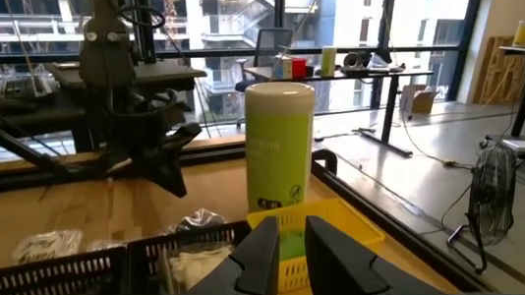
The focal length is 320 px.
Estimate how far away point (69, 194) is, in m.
0.618
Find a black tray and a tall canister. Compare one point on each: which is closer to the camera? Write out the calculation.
Black tray: pixel (145, 249), depth ~ 39.4 cm
Tall canister: pixel (277, 101), depth ~ 44.6 cm
Comparison: 39.4 < 44.6
Closer to the camera: black tray
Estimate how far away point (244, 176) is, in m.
0.702
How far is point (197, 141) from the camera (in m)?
0.858
